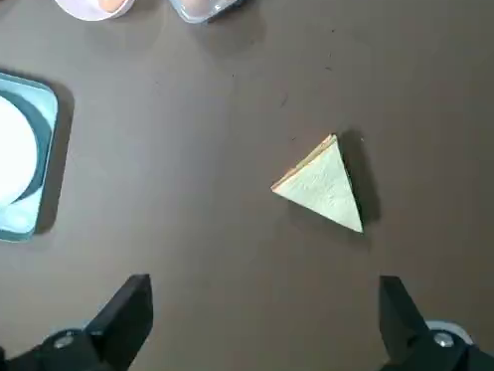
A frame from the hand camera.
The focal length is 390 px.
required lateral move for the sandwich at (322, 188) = Right.
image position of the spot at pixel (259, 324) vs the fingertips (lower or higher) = Lower.
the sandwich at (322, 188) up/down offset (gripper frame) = 2 inches down.
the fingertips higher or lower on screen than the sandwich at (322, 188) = Lower.
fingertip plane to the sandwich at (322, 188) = 15 inches.
